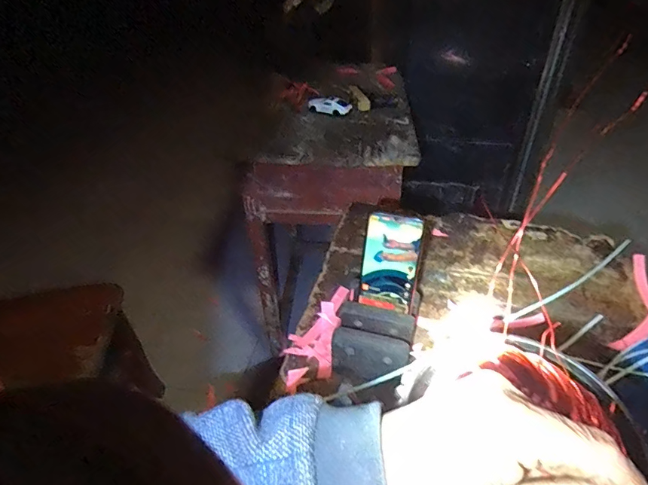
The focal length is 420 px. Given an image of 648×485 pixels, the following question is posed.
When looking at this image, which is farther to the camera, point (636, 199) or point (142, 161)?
point (636, 199)

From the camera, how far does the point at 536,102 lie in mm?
1080

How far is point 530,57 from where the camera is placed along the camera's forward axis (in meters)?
1.111

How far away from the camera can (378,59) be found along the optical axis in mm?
1198

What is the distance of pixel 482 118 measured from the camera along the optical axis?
122.5 centimetres

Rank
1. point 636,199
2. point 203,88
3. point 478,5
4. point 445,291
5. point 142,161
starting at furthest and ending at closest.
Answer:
point 636,199
point 142,161
point 203,88
point 478,5
point 445,291

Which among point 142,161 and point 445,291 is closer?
point 445,291

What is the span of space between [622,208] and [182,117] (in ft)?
5.782

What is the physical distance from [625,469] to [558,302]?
1.783ft

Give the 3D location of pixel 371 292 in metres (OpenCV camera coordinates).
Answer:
(0.068, 0.071, 0.604)

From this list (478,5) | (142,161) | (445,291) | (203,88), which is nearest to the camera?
(445,291)

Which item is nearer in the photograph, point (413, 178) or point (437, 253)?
point (437, 253)

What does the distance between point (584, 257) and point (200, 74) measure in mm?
1007

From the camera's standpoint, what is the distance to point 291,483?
0.717 feet

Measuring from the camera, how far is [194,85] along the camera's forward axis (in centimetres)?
117.3

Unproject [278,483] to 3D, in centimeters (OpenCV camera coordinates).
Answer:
(-2.4, 12.5, 22.0)

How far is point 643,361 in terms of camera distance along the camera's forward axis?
1.887ft

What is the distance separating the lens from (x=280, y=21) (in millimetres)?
1161

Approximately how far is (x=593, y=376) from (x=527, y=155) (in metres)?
0.980

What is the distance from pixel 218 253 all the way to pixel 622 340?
147.3 cm

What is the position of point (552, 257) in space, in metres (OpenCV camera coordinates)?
(0.408, 0.028, 0.755)

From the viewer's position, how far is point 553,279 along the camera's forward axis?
0.716 metres

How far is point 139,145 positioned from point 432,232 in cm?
93.5
